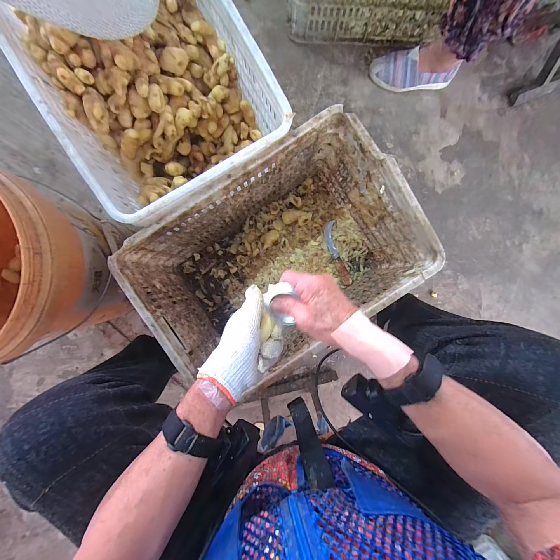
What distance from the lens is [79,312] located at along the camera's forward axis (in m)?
0.430

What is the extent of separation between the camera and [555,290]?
29.69 inches

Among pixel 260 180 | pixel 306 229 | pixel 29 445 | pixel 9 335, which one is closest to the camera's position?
pixel 29 445

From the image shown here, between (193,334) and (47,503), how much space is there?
0.304 m

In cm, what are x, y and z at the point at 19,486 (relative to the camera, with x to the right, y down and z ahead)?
(-24.8, 19.7, 22.8)

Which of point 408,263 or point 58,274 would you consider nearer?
point 58,274

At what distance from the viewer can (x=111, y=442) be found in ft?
0.864

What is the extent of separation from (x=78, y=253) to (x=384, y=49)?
960mm

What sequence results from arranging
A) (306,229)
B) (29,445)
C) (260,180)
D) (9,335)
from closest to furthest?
(29,445)
(9,335)
(260,180)
(306,229)

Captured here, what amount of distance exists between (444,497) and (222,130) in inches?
30.02

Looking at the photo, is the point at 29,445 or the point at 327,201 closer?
the point at 29,445

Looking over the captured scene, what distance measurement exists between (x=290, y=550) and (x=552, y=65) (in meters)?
1.201

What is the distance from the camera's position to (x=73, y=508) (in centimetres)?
24.1

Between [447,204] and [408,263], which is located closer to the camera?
[408,263]

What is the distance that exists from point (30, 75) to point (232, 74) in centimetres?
35.8

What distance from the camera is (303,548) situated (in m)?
0.189

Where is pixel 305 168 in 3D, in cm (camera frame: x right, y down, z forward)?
(6.2, -27.7, 59.6)

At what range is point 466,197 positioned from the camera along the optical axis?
720mm

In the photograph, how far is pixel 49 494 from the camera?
9.17 inches

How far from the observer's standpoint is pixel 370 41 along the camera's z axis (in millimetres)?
694

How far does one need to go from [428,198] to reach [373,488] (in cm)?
74.2

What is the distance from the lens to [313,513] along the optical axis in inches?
8.42

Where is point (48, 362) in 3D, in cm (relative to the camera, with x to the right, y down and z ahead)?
(-67.9, 24.3, 70.3)
